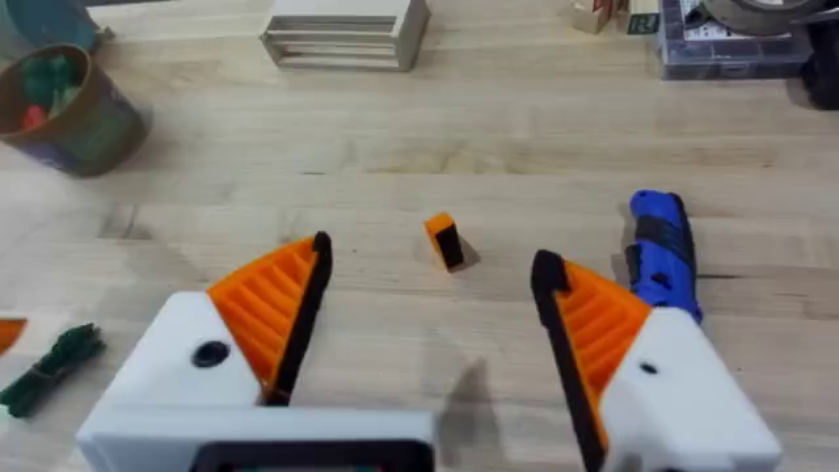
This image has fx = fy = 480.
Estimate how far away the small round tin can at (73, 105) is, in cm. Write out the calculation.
Physical size ≈ 12.6 cm
Endpoints: (22, 151), (108, 75)
Size in pixels = sqrt((108 - 22)^2 + (151 - 75)^2) = 115 px
Depth = focal length * physical size / size in pixels = 480 * 12.6 / 115 = 52.6 cm
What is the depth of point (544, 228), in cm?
46.1
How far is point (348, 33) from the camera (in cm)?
58.0
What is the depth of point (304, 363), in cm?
44.3
